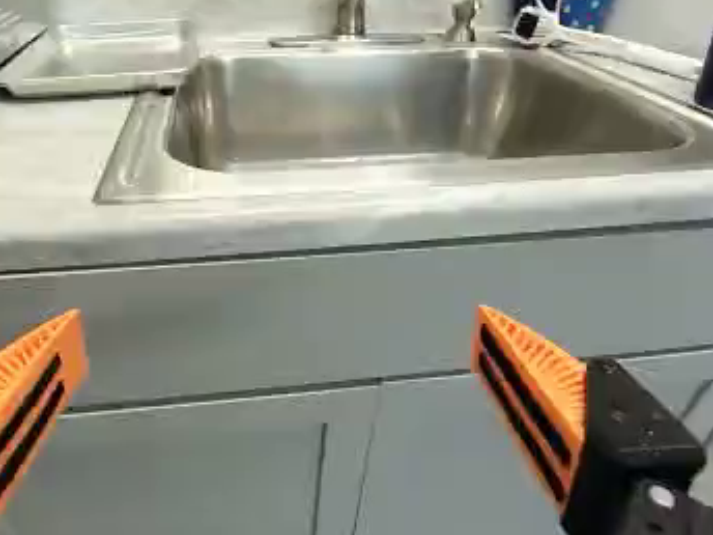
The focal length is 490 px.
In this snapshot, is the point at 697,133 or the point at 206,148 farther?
the point at 206,148

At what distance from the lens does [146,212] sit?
349 millimetres

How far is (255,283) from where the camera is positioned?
39.4 centimetres

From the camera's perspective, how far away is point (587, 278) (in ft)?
1.592

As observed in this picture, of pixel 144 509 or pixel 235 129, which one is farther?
pixel 235 129

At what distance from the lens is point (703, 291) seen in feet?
1.761

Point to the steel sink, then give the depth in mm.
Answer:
(421, 119), 840 mm

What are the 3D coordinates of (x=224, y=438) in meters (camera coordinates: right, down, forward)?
(-0.134, 0.171, 0.504)

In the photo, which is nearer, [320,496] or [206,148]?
[320,496]

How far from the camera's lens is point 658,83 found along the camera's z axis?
0.662 m

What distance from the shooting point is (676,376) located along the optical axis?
621 millimetres

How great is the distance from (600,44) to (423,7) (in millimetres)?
290

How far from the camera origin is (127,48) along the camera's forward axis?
0.727m

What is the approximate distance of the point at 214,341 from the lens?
16.52 inches

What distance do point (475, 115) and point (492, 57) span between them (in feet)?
0.310

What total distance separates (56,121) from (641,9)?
2.713 feet

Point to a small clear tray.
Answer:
[94,61]

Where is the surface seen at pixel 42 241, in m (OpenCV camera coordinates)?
(-0.225, -0.017, 0.326)

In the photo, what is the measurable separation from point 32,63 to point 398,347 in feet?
1.861
